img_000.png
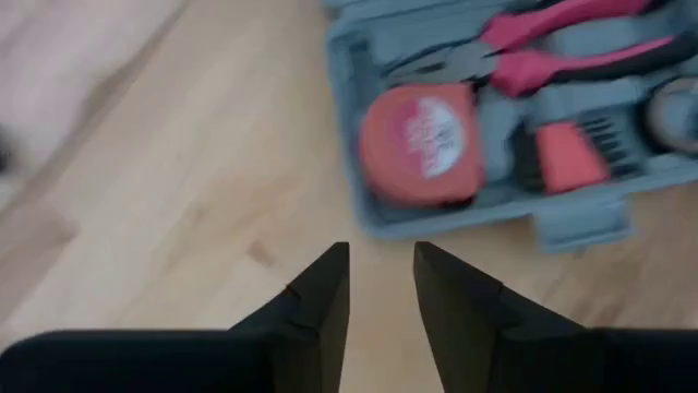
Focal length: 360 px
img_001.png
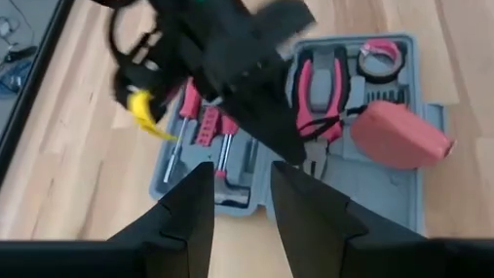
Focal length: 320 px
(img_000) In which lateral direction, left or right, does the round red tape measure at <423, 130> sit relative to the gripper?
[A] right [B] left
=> A
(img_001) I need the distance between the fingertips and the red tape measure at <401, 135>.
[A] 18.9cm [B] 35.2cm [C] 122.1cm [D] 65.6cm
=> A
